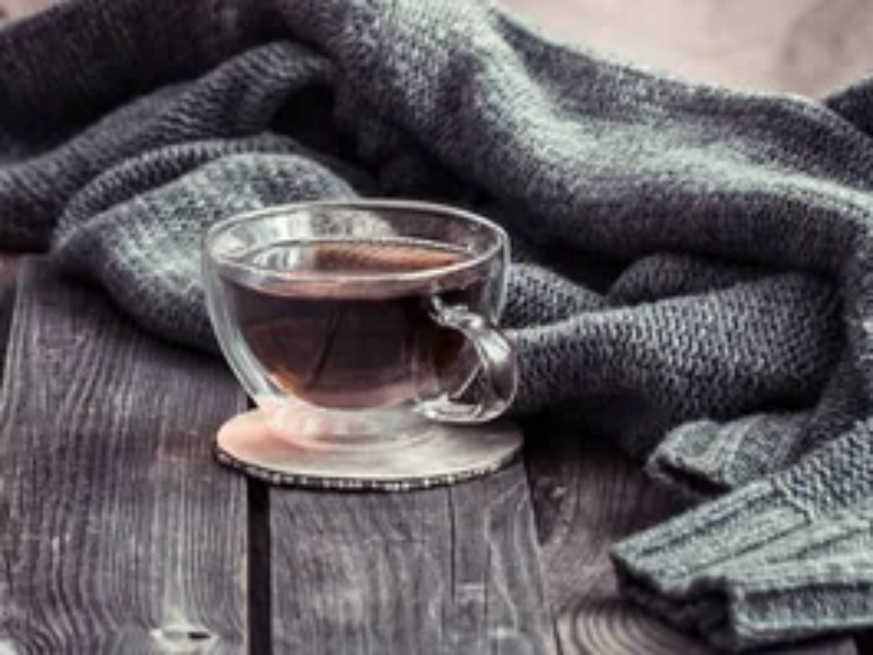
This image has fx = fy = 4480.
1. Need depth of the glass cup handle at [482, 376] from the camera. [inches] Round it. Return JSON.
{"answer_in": 66}
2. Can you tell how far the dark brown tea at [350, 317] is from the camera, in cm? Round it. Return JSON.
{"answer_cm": 166}
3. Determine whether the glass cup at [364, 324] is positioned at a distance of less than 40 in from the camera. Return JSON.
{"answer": false}
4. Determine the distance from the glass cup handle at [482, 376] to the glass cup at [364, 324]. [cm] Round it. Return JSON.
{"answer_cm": 5}
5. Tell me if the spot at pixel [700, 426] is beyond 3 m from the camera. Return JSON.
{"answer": false}
